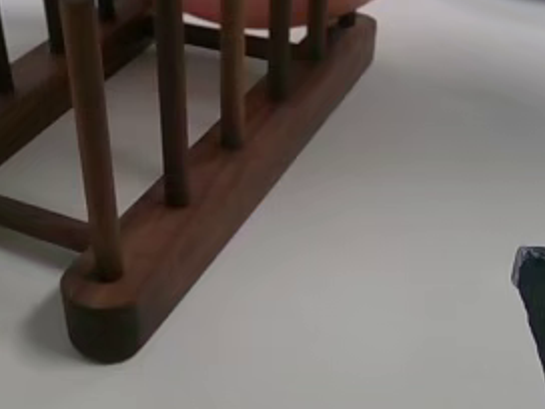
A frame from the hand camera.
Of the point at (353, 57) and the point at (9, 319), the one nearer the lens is the point at (9, 319).
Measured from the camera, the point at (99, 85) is 19 cm away.
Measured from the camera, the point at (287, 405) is 20 cm away.
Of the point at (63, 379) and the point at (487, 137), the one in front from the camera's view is the point at (63, 379).
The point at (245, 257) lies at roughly 25 cm from the camera.
